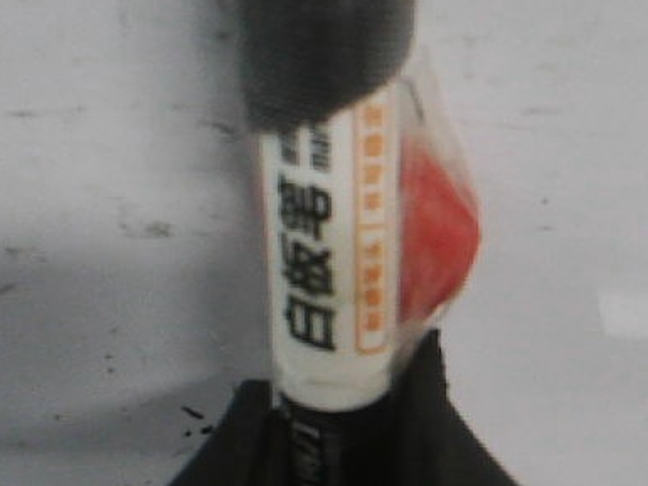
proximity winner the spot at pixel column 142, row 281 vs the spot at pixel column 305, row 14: the spot at pixel column 305, row 14
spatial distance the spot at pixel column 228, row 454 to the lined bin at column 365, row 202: no lined bin in view
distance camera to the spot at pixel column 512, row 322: 0.129 meters
